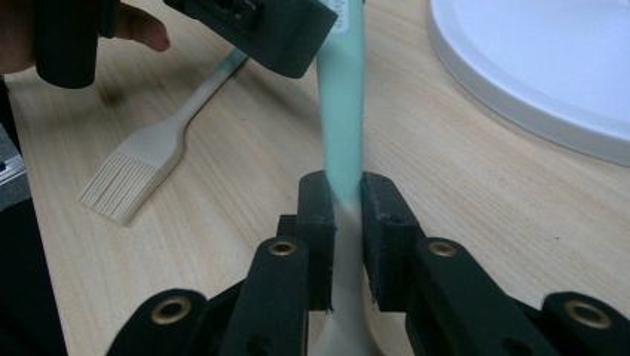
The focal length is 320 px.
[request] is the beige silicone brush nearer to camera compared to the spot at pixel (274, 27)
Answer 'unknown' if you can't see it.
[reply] Nope
